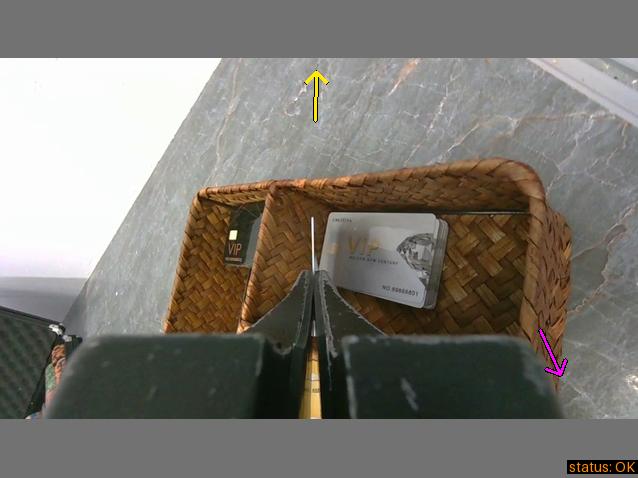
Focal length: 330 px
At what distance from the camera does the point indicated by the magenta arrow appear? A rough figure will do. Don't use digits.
sixteen centimetres
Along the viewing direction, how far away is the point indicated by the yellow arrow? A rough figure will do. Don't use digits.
thirty-three centimetres
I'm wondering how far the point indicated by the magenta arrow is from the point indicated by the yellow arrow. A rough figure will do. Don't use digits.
thirty-two centimetres
